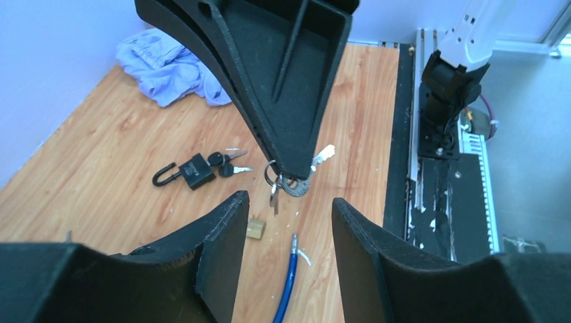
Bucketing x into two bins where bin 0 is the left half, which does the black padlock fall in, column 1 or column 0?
column 0
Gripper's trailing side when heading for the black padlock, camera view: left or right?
right
